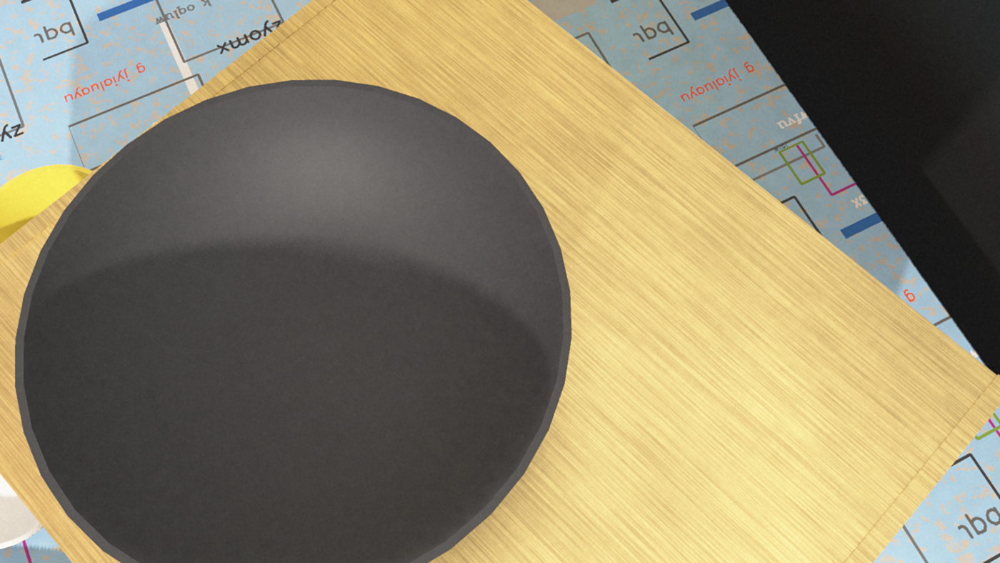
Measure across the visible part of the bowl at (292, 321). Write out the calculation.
Real size ≈ 19.7 cm
Edges: (18, 321), (571, 321)
Size in the image = 571 - 18 = 553 px
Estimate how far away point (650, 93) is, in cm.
71.5
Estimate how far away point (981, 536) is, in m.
0.595
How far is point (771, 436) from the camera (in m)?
0.383
